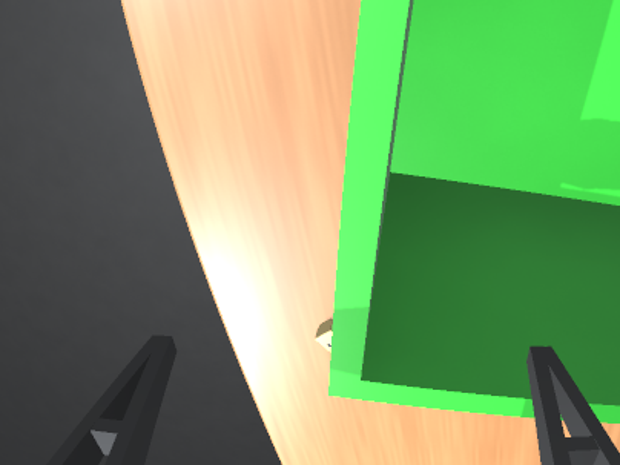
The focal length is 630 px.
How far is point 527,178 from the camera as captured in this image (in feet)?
0.60

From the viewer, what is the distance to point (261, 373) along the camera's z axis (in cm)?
26.4

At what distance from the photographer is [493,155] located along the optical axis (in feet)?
0.59

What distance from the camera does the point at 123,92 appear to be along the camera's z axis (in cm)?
114.7

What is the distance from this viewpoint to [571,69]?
15.9 cm

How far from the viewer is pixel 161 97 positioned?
0.19 m
